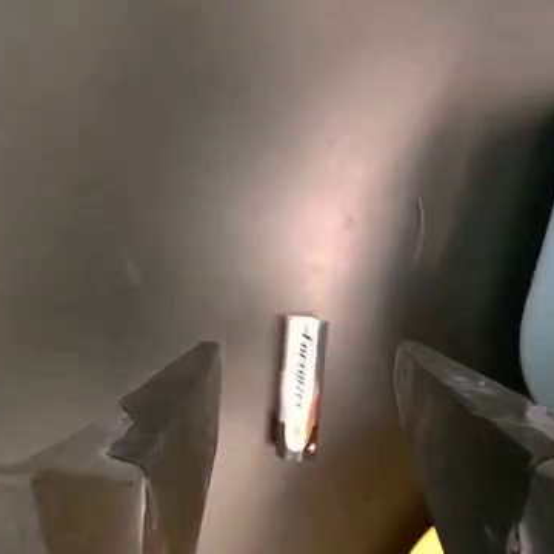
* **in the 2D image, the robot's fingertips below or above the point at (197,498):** Above.
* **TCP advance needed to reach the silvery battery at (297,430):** 53 mm.
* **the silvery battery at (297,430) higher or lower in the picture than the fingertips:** Lower.
